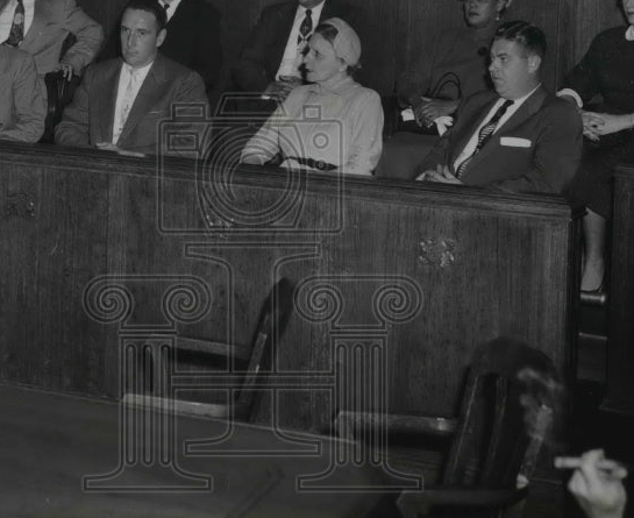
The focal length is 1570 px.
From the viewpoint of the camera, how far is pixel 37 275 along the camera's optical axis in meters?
4.97

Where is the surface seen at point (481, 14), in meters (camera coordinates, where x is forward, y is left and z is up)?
(7.07, -0.74, 1.10)

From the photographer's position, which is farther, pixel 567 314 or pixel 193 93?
pixel 193 93

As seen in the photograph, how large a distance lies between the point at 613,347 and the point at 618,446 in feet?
1.23

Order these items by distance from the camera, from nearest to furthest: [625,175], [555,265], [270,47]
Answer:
1. [555,265]
2. [625,175]
3. [270,47]

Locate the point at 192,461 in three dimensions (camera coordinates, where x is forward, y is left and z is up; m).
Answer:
(3.22, 0.26, -0.41)

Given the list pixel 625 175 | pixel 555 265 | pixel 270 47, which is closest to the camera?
pixel 555 265

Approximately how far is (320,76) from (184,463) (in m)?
2.64

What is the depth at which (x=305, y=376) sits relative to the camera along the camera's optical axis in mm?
4706

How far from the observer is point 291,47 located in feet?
23.8

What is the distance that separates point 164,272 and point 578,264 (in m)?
1.27

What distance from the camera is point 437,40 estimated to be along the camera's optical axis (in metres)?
7.26

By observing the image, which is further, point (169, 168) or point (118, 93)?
point (118, 93)

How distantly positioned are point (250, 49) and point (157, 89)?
1612 mm

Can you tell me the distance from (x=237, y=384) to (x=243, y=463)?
1471 millimetres

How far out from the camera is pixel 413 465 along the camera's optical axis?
4804 mm

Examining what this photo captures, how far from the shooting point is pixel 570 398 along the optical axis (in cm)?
460

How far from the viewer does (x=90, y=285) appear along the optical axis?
16.1 ft

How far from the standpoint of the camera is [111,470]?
314 centimetres

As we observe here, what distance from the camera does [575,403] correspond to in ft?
17.1

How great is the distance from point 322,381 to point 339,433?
42.8 inches

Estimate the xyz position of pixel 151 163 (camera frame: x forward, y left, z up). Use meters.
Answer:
(4.81, 0.51, 0.29)

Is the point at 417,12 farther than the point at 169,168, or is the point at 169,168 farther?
the point at 417,12
